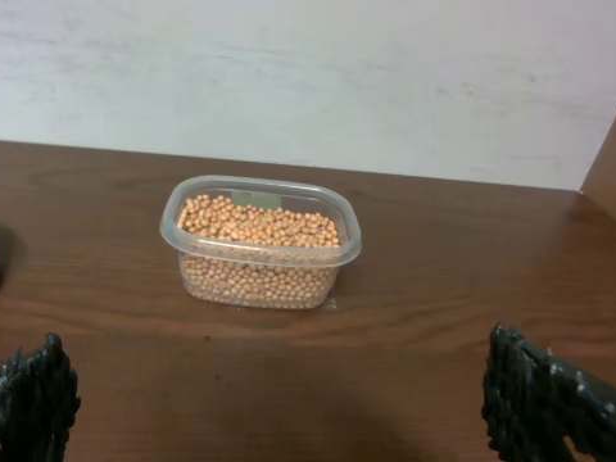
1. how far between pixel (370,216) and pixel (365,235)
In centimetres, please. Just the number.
4.9
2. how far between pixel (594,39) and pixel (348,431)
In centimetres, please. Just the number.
61.4
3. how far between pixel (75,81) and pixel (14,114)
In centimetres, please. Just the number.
10.0
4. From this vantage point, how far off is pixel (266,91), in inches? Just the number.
22.0
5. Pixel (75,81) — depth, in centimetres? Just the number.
51.4
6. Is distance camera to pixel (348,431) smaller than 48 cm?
Yes.
